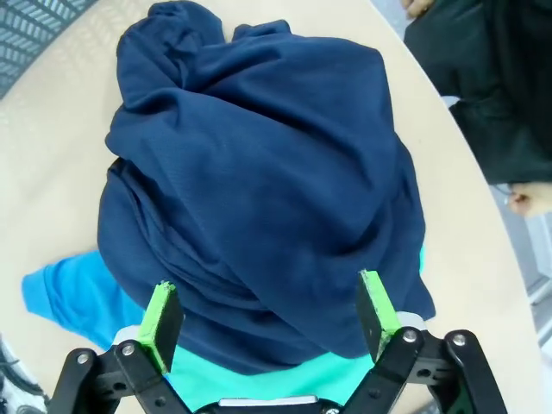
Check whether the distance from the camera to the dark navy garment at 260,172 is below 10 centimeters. no
